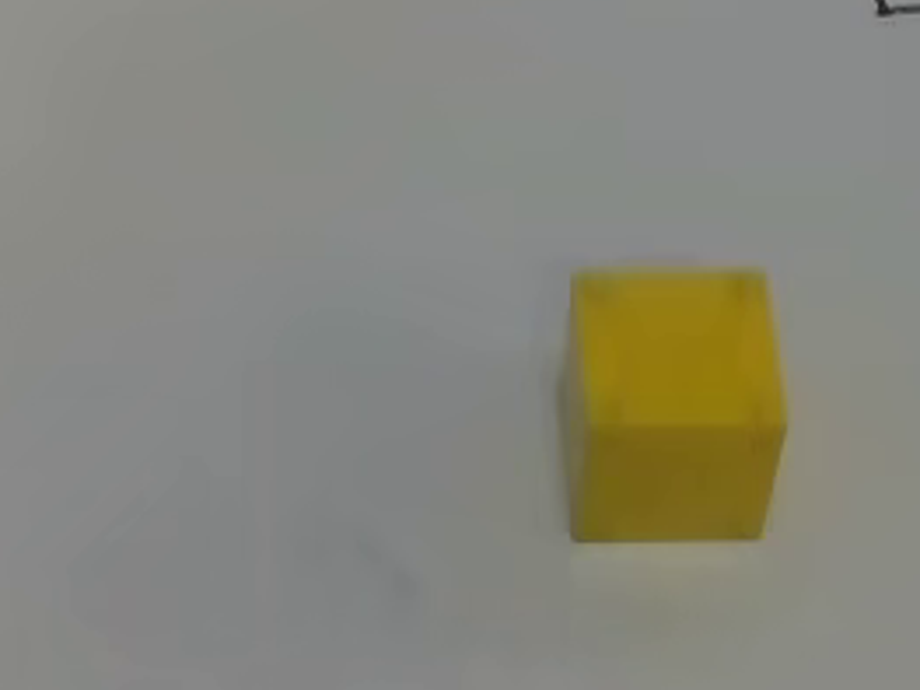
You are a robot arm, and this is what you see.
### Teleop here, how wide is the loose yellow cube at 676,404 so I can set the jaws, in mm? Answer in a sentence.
The breadth of the loose yellow cube at 676,404 is about 42 millimetres.

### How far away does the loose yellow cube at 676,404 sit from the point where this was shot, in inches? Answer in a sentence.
The z-distance from the camera to the loose yellow cube at 676,404 is 16.2 inches.

